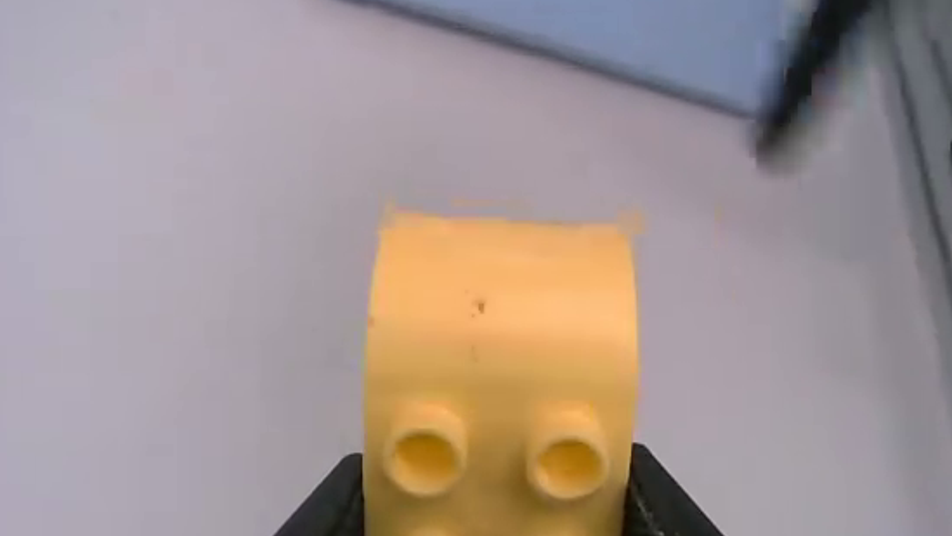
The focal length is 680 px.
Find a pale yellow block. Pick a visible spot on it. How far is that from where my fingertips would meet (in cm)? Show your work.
Where the fingertips would meet: pixel (496, 486), depth ≈ 9.5 cm
Pale yellow block: pixel (500, 408), depth ≈ 8.3 cm
Ahead = object depth − fingertip depth = 8.3 − 9.5 = -1.2 cm
Right of the fingertips ≈ 0.0 cm
Down from the fingertips ≈ -1.4 cm
Distance = √(ahead² + right² + down²) = √((-1.2)² + 0.0² + (-1.4)²) = 1.8 cm
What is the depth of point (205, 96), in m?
0.399
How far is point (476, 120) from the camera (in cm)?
43.0
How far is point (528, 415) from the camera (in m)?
0.083
